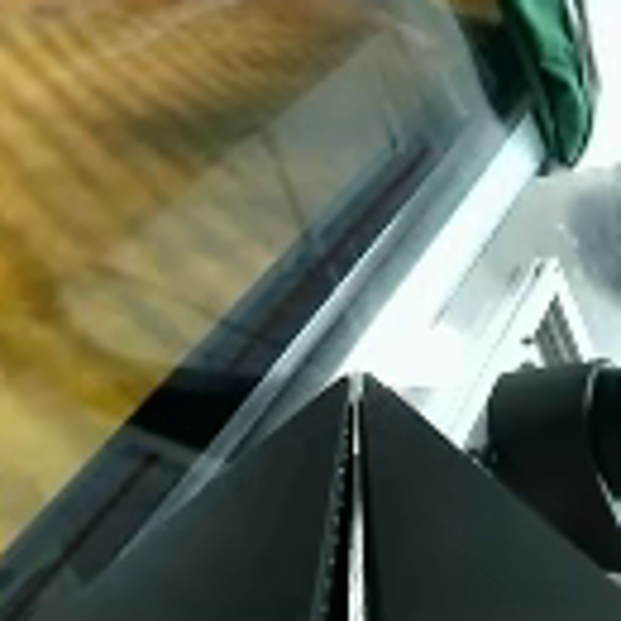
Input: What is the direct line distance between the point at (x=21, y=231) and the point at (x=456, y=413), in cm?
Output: 34.2
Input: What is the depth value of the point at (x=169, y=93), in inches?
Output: 23.3
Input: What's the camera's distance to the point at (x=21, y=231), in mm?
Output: 502
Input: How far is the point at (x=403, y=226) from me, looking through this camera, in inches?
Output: 30.2
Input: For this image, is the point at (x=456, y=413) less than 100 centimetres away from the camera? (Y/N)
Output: Y.
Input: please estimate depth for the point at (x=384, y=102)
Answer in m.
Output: 0.770
